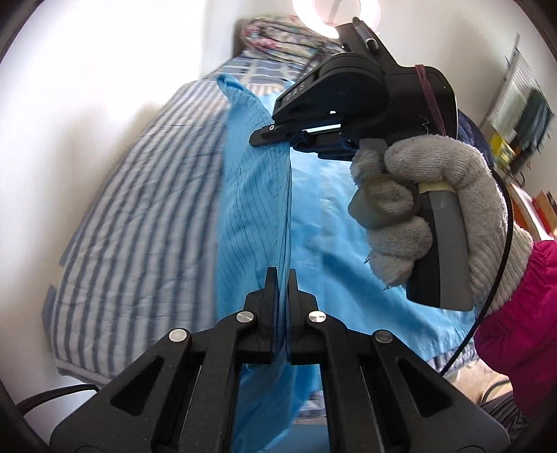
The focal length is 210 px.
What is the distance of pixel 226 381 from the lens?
0.150 ft

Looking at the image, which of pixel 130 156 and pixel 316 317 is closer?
pixel 316 317

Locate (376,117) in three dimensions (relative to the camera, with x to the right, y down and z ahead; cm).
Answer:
(5.3, -5.6, 9.8)

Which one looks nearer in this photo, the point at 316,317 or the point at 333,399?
the point at 333,399

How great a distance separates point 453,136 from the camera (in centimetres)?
8.0

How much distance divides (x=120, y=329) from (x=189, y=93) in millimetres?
578

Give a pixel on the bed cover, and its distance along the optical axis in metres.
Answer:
(139,223), 0.227 metres

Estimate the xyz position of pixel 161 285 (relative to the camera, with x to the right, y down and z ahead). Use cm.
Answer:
(-12.3, 6.8, 19.0)

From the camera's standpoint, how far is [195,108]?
0.424 meters

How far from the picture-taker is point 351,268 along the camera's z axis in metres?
0.212

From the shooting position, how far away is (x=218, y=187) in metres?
0.283

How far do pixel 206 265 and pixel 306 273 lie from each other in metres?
0.105

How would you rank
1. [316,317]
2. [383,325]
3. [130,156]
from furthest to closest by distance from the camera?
[130,156] > [383,325] > [316,317]

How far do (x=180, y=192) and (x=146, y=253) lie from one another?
0.320 ft

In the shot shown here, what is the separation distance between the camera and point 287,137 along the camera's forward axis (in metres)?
0.146

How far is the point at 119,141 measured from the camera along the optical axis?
0.343m

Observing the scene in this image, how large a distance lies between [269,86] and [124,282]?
0.652 metres

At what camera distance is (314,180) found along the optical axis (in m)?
0.282
